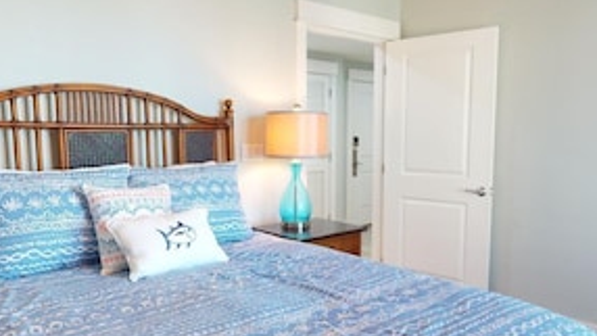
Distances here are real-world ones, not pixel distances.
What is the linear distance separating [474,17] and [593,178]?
1301mm

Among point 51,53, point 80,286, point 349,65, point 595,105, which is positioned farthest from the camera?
point 349,65

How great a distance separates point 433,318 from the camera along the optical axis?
4.62 feet

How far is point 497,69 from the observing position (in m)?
3.31

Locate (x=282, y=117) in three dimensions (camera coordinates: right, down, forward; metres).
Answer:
(-0.08, -0.28, 2.96)

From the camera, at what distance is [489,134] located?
11.0ft

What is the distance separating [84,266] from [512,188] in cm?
259

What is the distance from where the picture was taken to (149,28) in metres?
2.69

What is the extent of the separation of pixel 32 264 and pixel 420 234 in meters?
2.62

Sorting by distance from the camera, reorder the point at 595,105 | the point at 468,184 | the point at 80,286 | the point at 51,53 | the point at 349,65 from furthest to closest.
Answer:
the point at 349,65
the point at 468,184
the point at 595,105
the point at 51,53
the point at 80,286

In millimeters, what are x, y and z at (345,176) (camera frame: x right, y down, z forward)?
(586, 114, 6231)

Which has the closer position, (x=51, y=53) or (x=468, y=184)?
(x=51, y=53)

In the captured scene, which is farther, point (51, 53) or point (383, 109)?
point (383, 109)

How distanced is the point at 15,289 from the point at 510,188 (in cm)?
283

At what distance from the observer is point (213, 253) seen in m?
2.05

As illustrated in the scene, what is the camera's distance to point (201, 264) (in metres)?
2.00

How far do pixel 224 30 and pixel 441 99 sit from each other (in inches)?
61.9

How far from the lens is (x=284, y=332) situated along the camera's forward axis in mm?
1337

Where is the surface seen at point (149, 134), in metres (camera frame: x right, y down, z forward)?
(-0.77, -0.17, 2.69)

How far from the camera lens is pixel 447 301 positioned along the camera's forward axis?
1547mm

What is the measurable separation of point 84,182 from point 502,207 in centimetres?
256

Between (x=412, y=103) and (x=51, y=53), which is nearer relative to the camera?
(x=51, y=53)

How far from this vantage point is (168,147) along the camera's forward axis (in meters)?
2.76
